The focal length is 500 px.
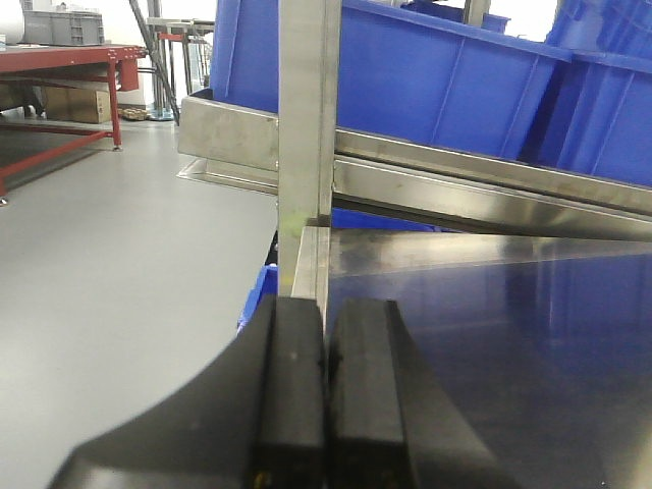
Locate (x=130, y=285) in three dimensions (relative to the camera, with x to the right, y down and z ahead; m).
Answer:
(-0.665, 0.235, 1.844)

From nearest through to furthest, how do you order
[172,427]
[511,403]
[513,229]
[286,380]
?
[172,427] < [286,380] < [511,403] < [513,229]

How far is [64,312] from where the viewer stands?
1661 mm

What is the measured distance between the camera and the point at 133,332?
1.57m

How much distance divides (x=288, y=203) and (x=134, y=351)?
1.12 metres

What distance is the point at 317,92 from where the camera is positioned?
1.737 feet

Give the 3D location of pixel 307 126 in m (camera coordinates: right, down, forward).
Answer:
(-0.007, -0.102, 0.543)

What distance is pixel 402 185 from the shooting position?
57.1cm

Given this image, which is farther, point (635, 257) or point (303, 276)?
point (635, 257)

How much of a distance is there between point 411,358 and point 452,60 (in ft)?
2.02

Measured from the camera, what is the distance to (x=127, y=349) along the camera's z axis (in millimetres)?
1496

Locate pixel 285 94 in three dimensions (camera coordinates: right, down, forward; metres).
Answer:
(-0.029, -0.134, 0.533)

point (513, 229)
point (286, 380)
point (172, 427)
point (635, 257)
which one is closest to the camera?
point (172, 427)

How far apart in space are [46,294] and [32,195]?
47.61 inches

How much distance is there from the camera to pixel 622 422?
0.974ft

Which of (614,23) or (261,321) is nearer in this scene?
(261,321)

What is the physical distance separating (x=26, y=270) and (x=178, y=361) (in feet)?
2.83

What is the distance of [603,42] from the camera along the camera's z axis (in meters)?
0.65

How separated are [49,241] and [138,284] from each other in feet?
1.97

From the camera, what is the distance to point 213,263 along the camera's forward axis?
2.04 m

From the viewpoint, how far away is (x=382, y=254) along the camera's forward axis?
50.0 centimetres

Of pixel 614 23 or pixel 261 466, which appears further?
pixel 614 23

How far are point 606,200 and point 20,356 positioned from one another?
4.925ft
